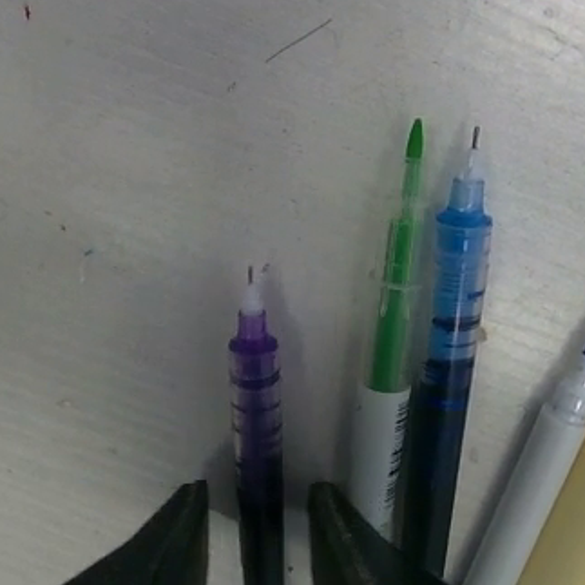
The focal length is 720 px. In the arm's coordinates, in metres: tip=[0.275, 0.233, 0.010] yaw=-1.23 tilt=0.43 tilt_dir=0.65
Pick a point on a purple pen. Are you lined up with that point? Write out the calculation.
Purple pen: at (256, 393)
Spot straight below the gripper: (257, 464)
Offset right in the image ~ 0.001 m
Offset up in the image ~ 0.021 m
Image right, in the arm's axes = (cos(yaw), sin(yaw)) = (cos(-1.23), sin(-1.23)) = (0.334, -0.942)
Image up, in the arm's axes = (-sin(yaw), cos(yaw)) = (0.942, 0.334)
Move = offset right * image right + offset up * image up = 0.001 * (0.334, -0.942) + 0.021 * (0.942, 0.334) = (0.020, 0.006) m
Target = tip + move = (0.275, 0.233) + (0.020, 0.006) = (0.295, 0.239) m
Length of the move = sqrt(0.020**2 + 0.006**2) = 0.021 m
Lined up (within 0.02 m)? 0.021 >= 0.02, so no
